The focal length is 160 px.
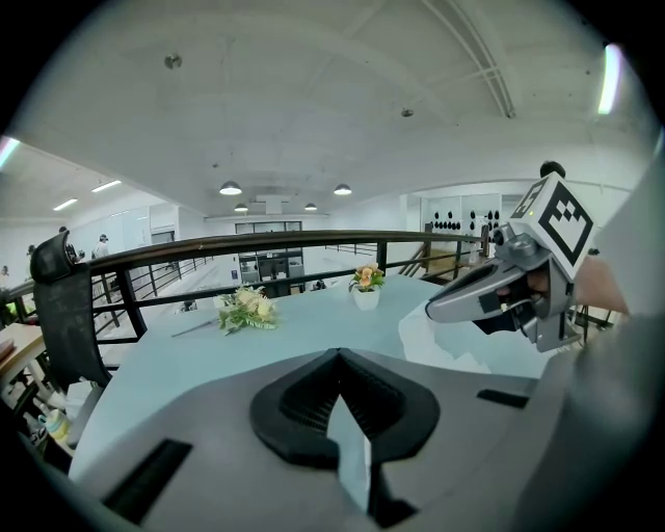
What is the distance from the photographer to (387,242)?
984 millimetres

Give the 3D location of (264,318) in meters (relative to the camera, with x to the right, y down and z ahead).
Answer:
(-0.189, 0.132, 0.384)

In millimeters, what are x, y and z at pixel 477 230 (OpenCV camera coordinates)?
(4195, -1144, 3644)

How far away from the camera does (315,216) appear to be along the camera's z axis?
21.948 feet

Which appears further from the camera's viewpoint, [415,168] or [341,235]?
[415,168]

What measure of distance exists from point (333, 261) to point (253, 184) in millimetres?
4164

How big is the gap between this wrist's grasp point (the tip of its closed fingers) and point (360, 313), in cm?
37.5

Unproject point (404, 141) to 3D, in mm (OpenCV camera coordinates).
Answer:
(1611, -2974, 2902)

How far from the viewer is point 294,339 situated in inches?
13.64

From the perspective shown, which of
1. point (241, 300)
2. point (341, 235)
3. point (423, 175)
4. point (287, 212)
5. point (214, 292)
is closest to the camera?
point (241, 300)

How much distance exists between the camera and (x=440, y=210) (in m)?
4.534

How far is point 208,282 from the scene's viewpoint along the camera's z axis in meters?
4.092

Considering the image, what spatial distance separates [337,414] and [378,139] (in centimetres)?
453.0

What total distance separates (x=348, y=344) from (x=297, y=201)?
661.4 centimetres

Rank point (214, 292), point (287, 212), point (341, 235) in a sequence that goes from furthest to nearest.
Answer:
1. point (287, 212)
2. point (341, 235)
3. point (214, 292)

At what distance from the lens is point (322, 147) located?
3.366 metres

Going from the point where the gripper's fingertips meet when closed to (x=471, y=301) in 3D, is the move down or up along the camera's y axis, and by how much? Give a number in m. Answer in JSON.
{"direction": "up", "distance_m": 0.023}

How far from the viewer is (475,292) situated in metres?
0.115

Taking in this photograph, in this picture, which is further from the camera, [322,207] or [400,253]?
[322,207]

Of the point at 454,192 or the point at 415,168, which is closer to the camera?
the point at 415,168

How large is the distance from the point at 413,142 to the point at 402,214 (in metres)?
1.919

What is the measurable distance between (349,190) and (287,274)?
4.841m

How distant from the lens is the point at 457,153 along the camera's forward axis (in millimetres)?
2272

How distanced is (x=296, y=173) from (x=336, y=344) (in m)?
5.349

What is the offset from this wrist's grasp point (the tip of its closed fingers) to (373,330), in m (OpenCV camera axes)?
(0.088, 0.105, 0.267)

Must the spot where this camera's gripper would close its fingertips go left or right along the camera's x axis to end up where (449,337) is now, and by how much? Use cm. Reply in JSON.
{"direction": "right", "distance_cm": 26.9}

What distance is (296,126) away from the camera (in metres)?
2.566
